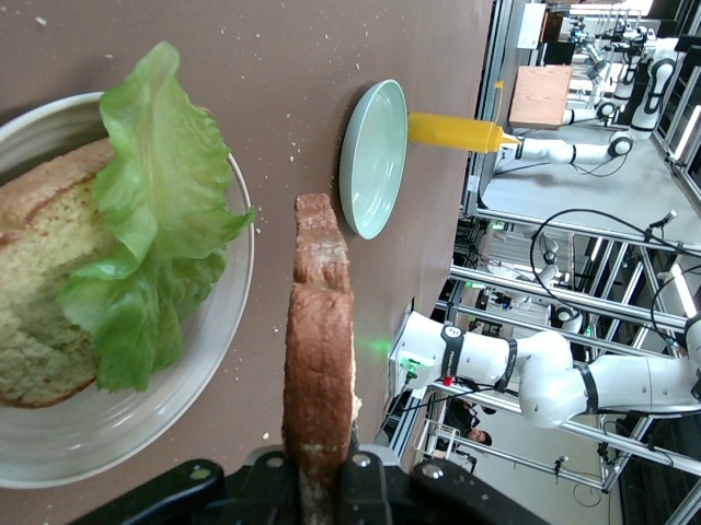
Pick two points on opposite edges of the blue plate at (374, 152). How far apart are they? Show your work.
Physical size ≈ 19.2 cm
Edge pixels: (361, 237), (383, 81)
Apparent size = sqrt((383 - 361)^2 + (237 - 81)^2) = 158 px
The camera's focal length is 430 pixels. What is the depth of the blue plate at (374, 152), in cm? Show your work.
Distance from the camera = focal length * physical size / apparent size = 430 * 19.2 / 158 = 52.3 cm
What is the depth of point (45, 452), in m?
0.206
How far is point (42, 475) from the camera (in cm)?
20.1
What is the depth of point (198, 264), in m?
0.241
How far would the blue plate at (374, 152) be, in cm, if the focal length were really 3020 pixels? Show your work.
Distance from the camera = focal length * physical size / apparent size = 3020 * 19.2 / 158 = 367.0 cm
